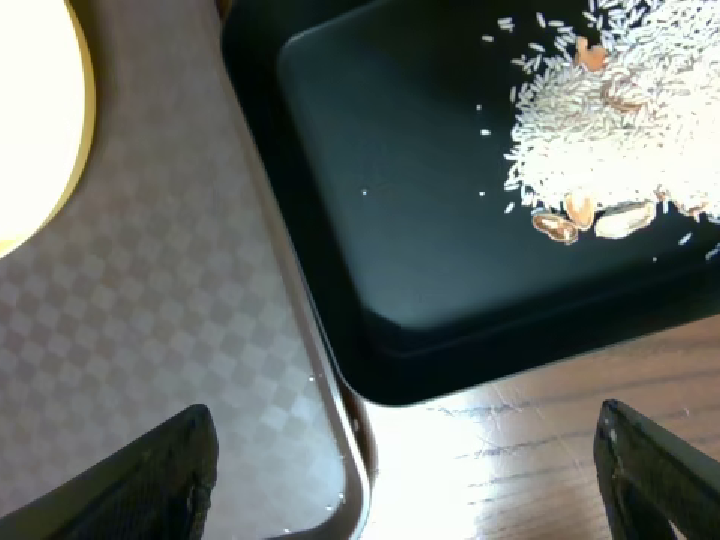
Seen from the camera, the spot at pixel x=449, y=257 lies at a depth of 23.6 centimeters.
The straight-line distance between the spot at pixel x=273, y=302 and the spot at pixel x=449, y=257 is 9.3 centimeters.
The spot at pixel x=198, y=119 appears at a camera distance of 24.7 centimeters.
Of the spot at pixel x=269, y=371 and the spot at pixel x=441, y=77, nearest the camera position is the spot at pixel x=441, y=77.
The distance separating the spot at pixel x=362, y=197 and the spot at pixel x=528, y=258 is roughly 8.6 centimeters.
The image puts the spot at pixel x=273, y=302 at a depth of 25.6 centimeters.
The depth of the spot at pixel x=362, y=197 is 23.9 centimeters.
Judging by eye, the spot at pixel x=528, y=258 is 22.9 centimeters from the camera.
